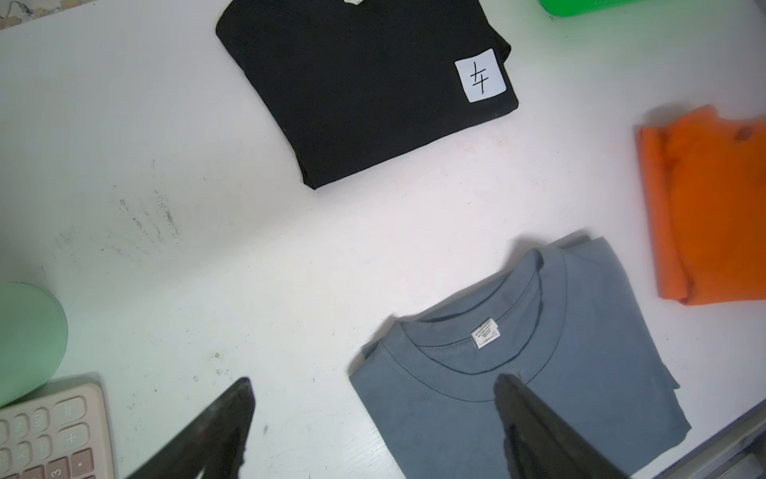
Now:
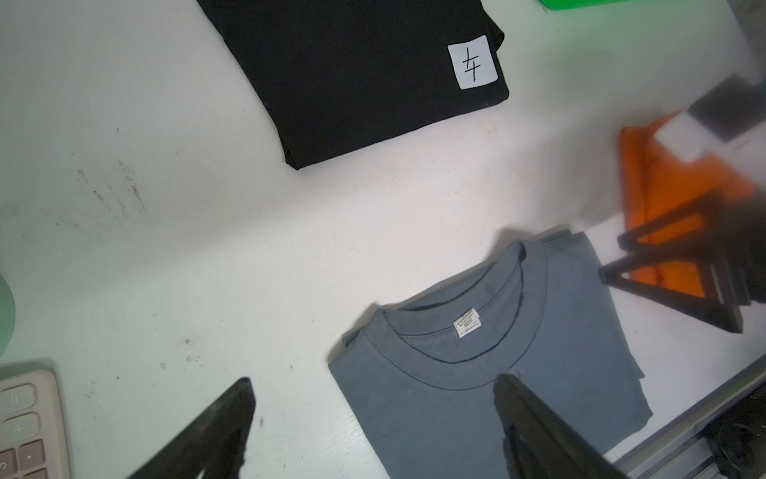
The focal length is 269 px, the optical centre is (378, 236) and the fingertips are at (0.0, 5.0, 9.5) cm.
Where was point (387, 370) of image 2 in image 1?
[406, 382]
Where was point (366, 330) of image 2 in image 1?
[385, 342]
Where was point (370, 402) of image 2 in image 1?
[391, 414]
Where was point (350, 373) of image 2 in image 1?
[371, 385]
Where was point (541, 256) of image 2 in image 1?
[560, 264]
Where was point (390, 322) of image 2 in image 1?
[408, 334]
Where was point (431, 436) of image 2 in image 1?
[453, 448]
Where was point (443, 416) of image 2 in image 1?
[464, 428]
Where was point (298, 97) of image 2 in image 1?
[313, 121]
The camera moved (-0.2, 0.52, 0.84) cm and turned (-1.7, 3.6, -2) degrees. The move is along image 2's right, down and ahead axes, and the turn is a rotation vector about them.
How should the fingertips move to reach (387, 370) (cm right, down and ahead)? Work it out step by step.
Same point in image 1: (406, 382)
Lens distortion: small
With the camera's turn undone = (406, 382) rotated by (1.7, -3.6, 2) degrees = (384, 372)
Shift in x = 384 − 387 = -3 px, too small to triangulate
Estimated depth ≈ 26.0 cm
Right of the camera ≈ 0.9 cm
Down from the camera ≈ 12.1 cm
From the fingertips = (right, down, depth) − fingertips = (0.9, 12.1, 26.0) − (0.0, 5.0, 9.5) = (0.9, 7.1, 16.5) cm
Between the fingers? no
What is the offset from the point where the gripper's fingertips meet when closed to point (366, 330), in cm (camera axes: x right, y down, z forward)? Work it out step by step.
Same point in image 1: (385, 342)
Lens distortion: small
With the camera's turn undone = (385, 342) rotated by (1.7, -3.6, 2) degrees = (365, 333)
Shift in y = 333 − 330 = 3 px, too small to triangulate
Estimated depth ≈ 26.2 cm
Right of the camera ≈ -1.1 cm
Down from the camera ≈ 8.6 cm
From the fingertips = (right, down, depth) − fingertips = (-1.1, 8.6, 26.2) − (0.0, 5.0, 9.5) = (-1.1, 3.6, 16.7) cm
Between the fingers? no
